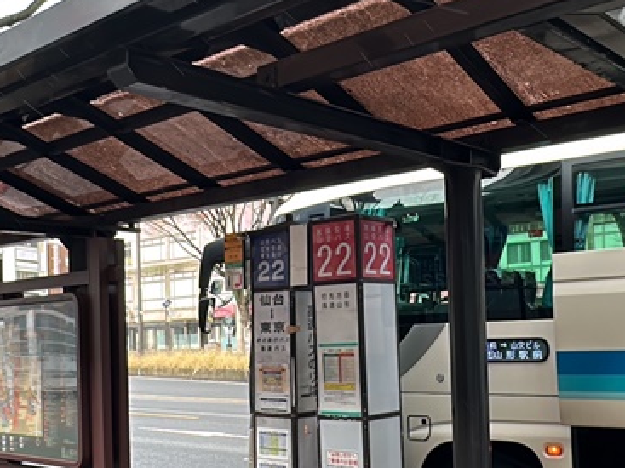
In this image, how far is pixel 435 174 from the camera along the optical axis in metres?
7.35

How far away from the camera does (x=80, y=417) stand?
23.6ft

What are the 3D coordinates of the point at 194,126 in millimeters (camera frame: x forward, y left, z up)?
(5494, 711, 637)

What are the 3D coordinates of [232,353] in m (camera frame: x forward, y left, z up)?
(38.49, 3.44, -5.12)

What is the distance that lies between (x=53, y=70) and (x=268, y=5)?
1.22 metres

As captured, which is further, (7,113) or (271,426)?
(271,426)

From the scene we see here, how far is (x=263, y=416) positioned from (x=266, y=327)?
0.65 meters

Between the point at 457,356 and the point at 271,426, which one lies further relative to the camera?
the point at 271,426

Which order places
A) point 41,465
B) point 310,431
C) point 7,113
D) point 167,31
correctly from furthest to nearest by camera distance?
1. point 41,465
2. point 310,431
3. point 7,113
4. point 167,31

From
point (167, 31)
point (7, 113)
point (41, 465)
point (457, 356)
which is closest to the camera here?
point (167, 31)

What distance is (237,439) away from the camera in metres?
16.1

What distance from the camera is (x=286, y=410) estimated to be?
639 cm

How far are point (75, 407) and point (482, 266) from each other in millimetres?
3701

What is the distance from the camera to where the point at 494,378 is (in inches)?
260

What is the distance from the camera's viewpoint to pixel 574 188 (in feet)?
21.4

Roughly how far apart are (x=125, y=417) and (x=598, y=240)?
3.85m

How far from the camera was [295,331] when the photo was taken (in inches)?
255

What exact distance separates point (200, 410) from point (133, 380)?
17.3 meters

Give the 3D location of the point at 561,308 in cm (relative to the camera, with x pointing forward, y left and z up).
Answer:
(630, -168, -52)

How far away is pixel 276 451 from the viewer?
251 inches

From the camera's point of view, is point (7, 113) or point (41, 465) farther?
point (41, 465)

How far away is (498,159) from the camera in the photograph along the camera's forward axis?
18.5 ft

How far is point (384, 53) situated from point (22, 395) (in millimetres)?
5391
